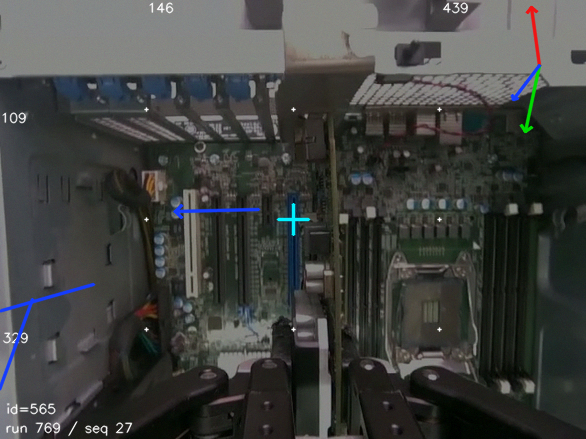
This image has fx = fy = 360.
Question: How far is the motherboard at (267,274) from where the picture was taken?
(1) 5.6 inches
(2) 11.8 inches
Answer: 2

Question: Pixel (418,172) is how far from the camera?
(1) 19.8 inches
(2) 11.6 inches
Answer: 2

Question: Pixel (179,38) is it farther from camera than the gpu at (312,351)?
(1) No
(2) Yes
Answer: 2

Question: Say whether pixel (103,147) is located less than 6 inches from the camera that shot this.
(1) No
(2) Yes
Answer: 1

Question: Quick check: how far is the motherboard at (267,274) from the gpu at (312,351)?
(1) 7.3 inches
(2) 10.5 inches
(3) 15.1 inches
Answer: 1

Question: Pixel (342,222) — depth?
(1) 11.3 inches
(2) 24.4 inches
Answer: 1

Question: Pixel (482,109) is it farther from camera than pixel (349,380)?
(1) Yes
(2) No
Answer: 1

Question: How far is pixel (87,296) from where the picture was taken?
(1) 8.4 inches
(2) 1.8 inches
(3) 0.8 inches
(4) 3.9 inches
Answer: 1

